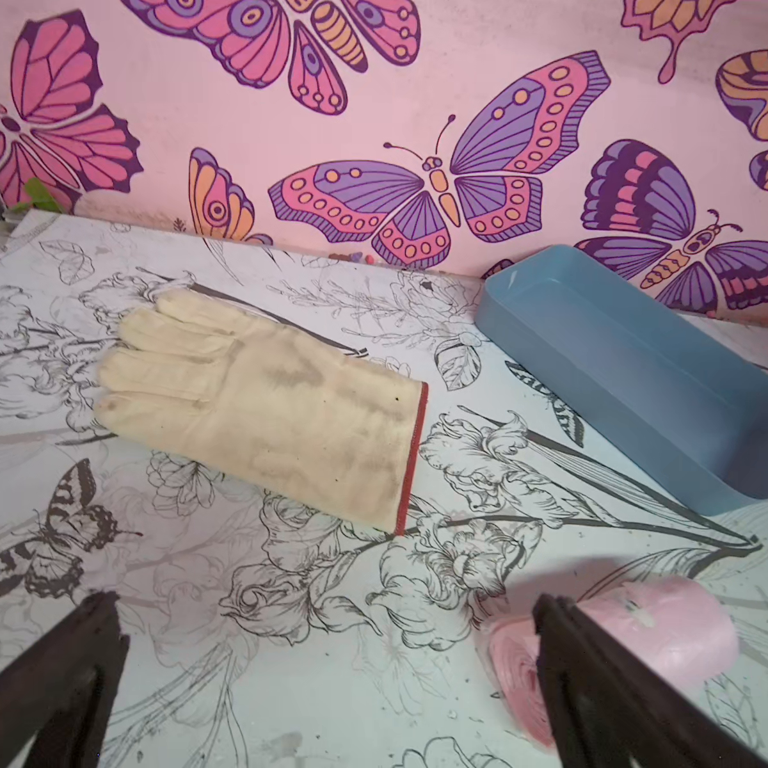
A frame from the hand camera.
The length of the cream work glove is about 0.23 metres.
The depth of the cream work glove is 0.31 metres.
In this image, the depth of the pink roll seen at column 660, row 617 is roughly 0.23 metres.
